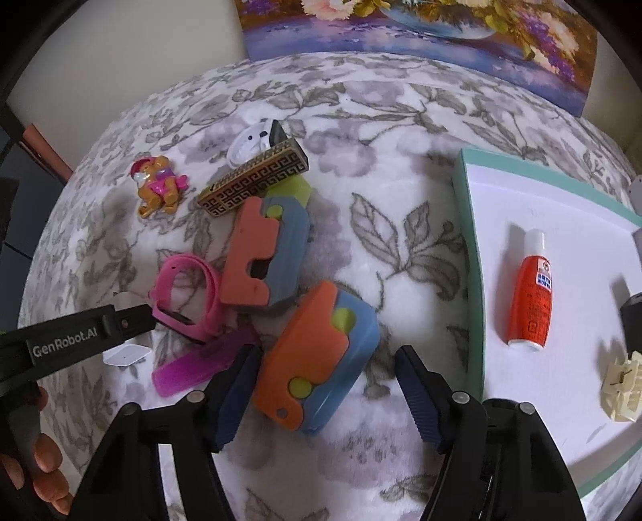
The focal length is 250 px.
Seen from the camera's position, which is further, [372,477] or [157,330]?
[157,330]

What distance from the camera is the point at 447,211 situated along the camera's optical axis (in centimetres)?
14.2

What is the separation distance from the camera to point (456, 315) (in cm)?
12.1

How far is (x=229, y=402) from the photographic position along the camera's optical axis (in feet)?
0.24

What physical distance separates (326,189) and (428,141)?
0.10 m

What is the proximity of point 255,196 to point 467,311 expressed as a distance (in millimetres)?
143

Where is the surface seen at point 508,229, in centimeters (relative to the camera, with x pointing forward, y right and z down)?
(12.8, 12.2, -3.5)

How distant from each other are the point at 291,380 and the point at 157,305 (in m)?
0.10

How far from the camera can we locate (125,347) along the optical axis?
112 millimetres

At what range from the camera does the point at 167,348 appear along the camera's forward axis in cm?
13.9

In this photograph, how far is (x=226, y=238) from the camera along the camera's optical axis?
6.23 inches

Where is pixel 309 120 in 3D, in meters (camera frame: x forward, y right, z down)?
(0.187, -0.014, -0.145)

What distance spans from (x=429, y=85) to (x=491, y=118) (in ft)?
0.26

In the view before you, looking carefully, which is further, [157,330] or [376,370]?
[157,330]

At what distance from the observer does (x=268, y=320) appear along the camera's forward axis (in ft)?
0.45

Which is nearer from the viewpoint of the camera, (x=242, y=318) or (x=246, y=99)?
(x=242, y=318)

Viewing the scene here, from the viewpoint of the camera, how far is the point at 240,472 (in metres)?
0.11

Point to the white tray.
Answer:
(562,209)

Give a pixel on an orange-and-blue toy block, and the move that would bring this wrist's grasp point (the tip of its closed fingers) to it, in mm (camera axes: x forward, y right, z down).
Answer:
[317,361], offset (-25, -4, -2)
